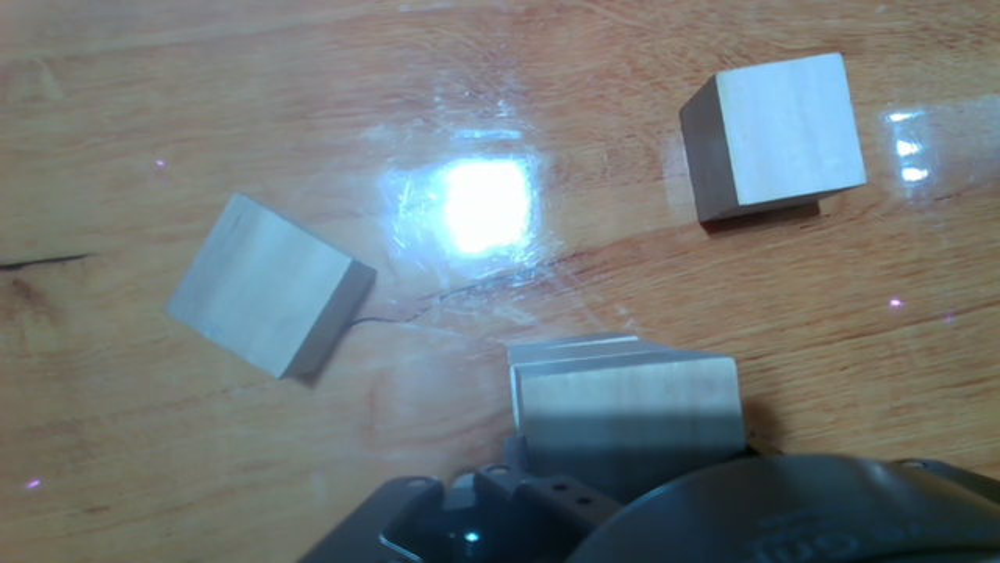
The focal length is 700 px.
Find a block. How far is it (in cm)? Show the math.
Pixel: (772, 146)
Endpoints: (686, 151), (853, 121)
Size in the image = √((853 - 686)² + (151 - 121)²) = 170 px
Actual size ≈ 7.8 cm
Distance = focal length × actual size / size in the image = 700 × 7.8 / 170 = 32.1 cm
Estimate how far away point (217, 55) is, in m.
0.37
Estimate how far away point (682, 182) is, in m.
0.37
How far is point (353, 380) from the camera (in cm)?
36.2
